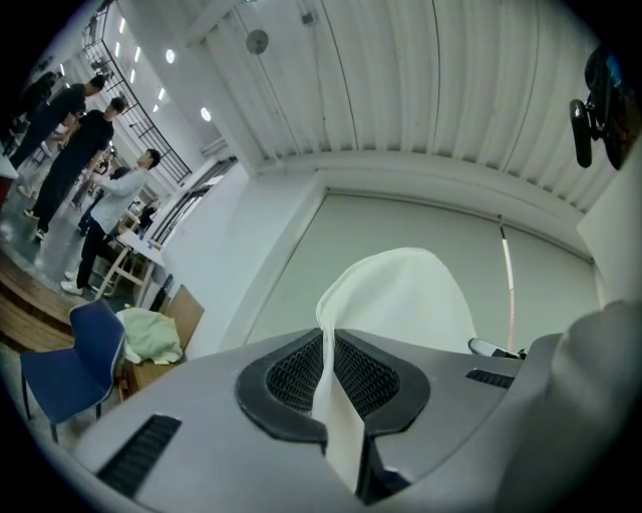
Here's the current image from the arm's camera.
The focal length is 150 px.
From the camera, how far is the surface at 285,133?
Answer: 1.36 m
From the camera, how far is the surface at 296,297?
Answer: 1.02 m
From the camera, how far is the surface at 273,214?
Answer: 1.25 m
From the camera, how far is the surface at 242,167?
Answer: 2.25 m
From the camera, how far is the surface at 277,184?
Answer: 1.52 m
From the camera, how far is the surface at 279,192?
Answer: 1.41 m
